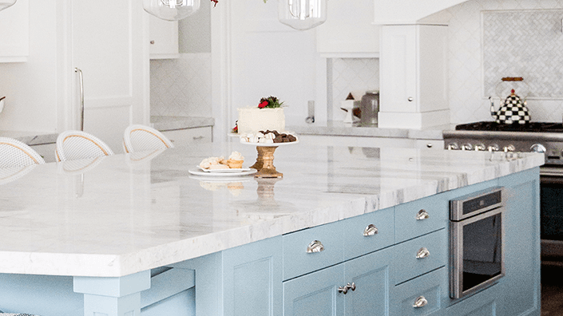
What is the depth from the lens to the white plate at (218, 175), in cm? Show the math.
Edge pixels: (188, 174), (257, 173)
Real span across the view: about 25.9 cm
Apparent span = sqrt((257 - 188)^2 + (174 - 173)^2) = 69 px
Focal length: about 1080 px
Depth = focal length * real span / apparent span = 1080 * 25.9 / 69 = 405.4 cm
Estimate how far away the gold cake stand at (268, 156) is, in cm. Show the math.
Edge pixels: (240, 141), (297, 141)
Real span across the view: about 22.1 cm
Apparent span = 297 - 240 = 57 px
Depth = focal length * real span / apparent span = 1080 * 22.1 / 57 = 418.7 cm
